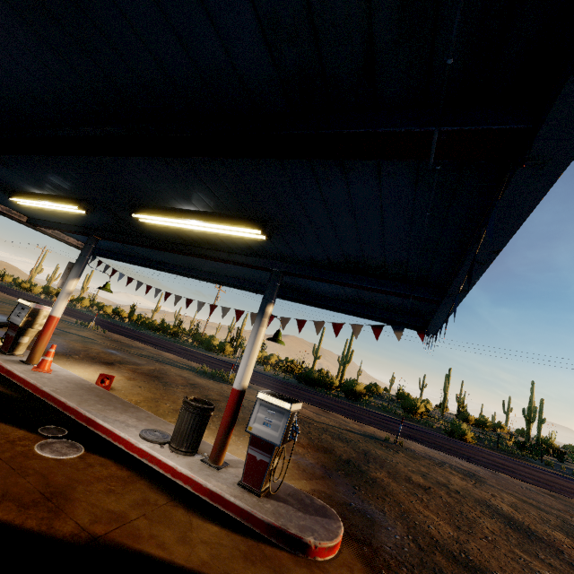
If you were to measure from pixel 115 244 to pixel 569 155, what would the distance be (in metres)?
11.3

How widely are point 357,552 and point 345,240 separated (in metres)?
4.82

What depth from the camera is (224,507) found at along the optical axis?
172 inches

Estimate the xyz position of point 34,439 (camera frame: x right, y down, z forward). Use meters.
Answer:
(-4.10, 2.47, 4.66)

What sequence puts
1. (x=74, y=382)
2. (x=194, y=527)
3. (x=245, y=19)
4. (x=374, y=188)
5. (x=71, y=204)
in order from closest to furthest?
(x=245, y=19), (x=374, y=188), (x=194, y=527), (x=71, y=204), (x=74, y=382)

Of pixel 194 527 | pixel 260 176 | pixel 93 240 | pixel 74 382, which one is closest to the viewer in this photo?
pixel 260 176

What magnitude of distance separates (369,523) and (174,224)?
664 centimetres

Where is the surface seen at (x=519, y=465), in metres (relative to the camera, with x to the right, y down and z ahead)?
(13.03, 9.96, 16.06)

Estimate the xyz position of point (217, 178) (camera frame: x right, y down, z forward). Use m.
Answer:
(-0.89, -1.38, 3.68)

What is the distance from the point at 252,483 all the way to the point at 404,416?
2268cm

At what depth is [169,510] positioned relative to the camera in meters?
3.96

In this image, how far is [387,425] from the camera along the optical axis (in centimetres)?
1588

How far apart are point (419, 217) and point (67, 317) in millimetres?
27978

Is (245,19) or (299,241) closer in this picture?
(245,19)

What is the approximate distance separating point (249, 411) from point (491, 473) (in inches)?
407

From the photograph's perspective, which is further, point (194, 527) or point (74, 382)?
point (74, 382)

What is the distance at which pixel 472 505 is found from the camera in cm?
745

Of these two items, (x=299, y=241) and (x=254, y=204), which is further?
(x=299, y=241)

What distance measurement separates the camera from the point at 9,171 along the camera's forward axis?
5.94 m

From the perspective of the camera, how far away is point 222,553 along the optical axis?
3.49 metres

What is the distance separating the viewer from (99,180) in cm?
493

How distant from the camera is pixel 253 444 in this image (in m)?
4.93

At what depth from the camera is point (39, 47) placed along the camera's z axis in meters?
2.49
